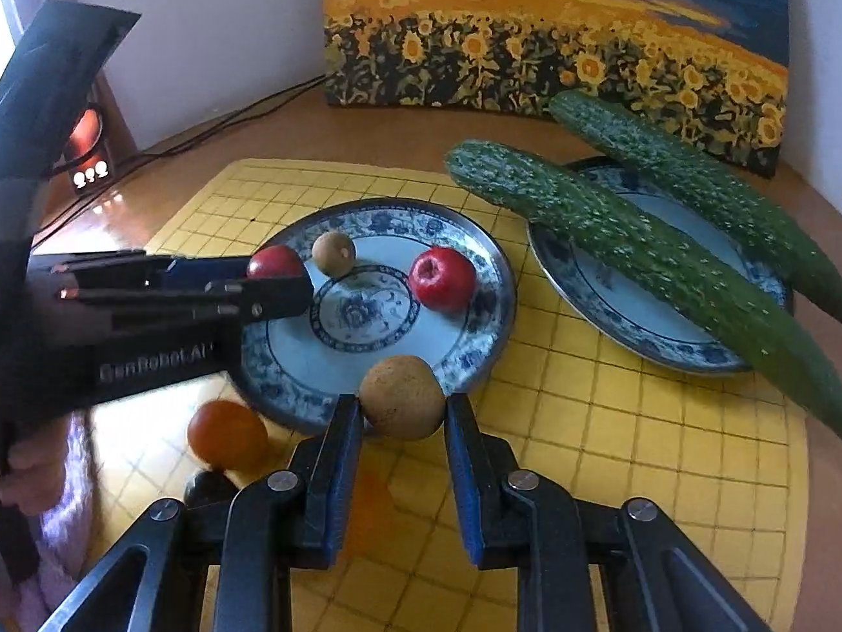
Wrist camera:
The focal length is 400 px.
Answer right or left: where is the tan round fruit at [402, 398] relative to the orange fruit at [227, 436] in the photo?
right
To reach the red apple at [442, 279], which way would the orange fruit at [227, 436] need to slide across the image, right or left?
right
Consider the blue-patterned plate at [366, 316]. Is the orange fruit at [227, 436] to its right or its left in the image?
left
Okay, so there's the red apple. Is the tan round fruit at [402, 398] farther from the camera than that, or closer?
closer
